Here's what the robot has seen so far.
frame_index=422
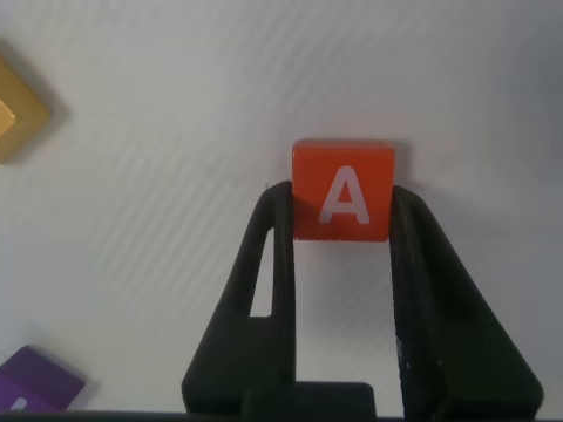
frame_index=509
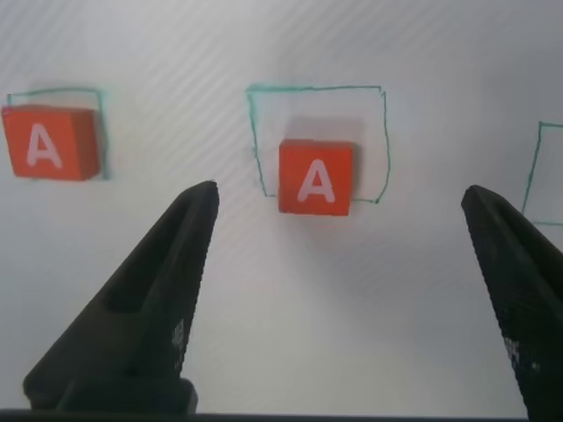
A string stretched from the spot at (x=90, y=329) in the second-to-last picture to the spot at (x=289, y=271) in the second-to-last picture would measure 10.8 cm.
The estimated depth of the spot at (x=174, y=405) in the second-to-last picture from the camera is 16.6 cm.
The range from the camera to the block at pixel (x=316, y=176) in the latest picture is 15.6 cm.
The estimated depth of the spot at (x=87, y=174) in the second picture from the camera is 17.3 cm.
